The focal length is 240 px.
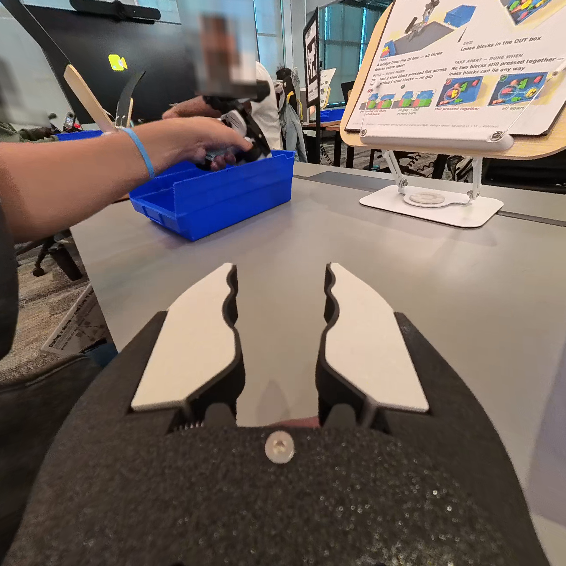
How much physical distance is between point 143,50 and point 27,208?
4.106 metres

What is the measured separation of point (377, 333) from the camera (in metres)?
0.082

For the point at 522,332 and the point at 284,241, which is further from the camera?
the point at 284,241

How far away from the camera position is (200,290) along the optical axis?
0.101 metres

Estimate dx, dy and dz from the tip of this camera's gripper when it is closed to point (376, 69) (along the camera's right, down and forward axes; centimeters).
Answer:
(16.5, -36.6, 27.4)

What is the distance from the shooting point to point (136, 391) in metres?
0.063

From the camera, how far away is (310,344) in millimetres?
224

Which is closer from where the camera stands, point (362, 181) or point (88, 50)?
point (362, 181)

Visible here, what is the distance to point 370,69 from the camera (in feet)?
1.397

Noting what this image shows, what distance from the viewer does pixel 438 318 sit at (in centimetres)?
23.8

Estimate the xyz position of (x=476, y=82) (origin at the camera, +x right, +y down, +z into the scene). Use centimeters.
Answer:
(26.0, -26.9, 31.9)

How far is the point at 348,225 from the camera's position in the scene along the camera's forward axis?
1.416 ft

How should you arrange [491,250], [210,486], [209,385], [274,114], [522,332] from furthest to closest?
[274,114] → [491,250] → [522,332] → [209,385] → [210,486]

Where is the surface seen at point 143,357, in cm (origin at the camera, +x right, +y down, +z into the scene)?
(-4.3, 2.3, 7.3)

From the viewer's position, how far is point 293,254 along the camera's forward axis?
35.9 cm

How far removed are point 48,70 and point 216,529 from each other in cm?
514.4

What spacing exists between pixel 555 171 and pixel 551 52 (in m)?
1.543

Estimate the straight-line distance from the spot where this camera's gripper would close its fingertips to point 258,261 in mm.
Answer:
211

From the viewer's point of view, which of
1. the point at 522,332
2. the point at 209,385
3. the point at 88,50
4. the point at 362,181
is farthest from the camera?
the point at 88,50

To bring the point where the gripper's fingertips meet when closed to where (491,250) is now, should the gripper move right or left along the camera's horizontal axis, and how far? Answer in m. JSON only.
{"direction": "right", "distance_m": 0.290}

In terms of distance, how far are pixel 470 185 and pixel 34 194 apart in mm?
778

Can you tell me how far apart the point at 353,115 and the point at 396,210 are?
0.634ft

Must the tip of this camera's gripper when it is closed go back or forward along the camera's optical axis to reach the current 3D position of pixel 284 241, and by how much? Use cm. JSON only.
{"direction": "forward", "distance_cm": 25.6}

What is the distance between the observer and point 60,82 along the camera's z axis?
2698mm

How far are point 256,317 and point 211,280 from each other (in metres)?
0.154

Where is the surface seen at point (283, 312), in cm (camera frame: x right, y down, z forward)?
(0.1, 3.3, 26.1)

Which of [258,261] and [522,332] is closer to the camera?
[522,332]
